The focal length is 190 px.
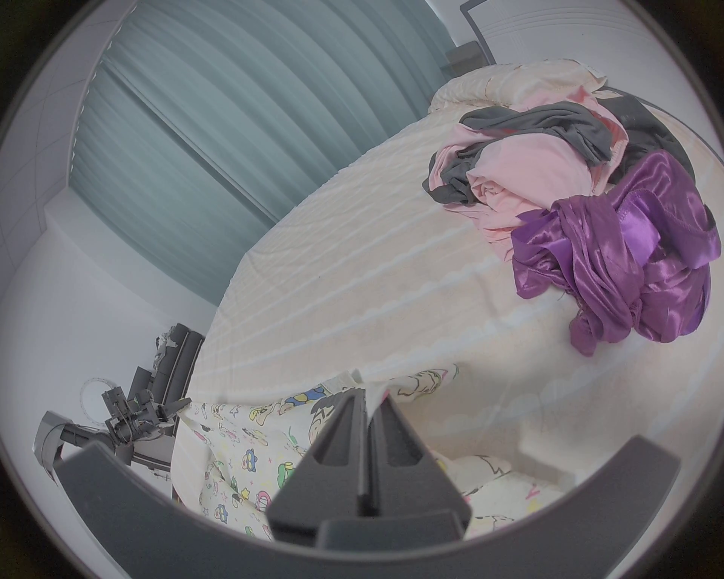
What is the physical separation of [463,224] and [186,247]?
2.192 metres

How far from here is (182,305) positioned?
1.796 m

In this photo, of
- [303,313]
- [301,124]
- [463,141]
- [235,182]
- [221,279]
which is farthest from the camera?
[221,279]

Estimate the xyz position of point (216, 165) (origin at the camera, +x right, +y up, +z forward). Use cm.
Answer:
(-102.3, 87.9, 102.8)

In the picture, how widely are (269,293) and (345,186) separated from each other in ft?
1.586

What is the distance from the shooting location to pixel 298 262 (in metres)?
0.540

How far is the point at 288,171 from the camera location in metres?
1.146

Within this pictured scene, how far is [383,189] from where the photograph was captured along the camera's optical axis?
476 mm

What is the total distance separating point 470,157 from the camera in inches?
9.22

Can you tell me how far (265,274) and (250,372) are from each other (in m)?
0.402

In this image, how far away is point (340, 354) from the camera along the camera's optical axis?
263 mm

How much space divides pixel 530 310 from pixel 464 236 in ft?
0.443

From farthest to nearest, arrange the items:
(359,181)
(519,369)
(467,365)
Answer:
1. (359,181)
2. (467,365)
3. (519,369)

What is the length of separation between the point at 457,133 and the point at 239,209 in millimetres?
1575

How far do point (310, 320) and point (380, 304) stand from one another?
0.496 ft

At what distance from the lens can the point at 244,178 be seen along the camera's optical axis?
3.721 ft

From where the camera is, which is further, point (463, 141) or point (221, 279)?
point (221, 279)

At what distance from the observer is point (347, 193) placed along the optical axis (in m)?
0.627

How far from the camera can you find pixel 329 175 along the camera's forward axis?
1189 mm

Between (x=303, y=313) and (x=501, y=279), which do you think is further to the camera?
(x=303, y=313)

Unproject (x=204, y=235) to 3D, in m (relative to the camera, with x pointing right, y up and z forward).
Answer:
(-1.384, 0.477, 1.396)

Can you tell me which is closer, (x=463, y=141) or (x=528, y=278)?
(x=528, y=278)

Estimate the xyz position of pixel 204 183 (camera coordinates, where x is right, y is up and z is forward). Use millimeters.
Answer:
(-1174, 794, 1091)
